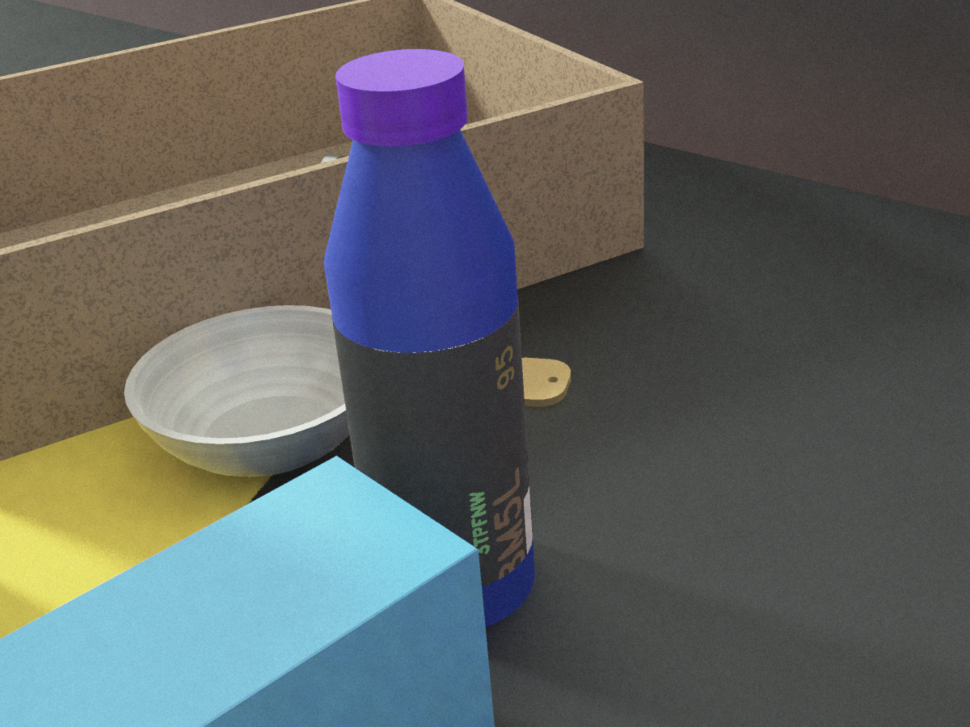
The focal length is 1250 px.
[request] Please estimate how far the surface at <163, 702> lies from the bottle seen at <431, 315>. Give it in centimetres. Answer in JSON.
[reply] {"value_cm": 11}
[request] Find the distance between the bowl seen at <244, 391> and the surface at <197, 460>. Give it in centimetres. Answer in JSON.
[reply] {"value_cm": 6}
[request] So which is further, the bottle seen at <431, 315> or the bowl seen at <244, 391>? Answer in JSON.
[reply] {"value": "bowl"}
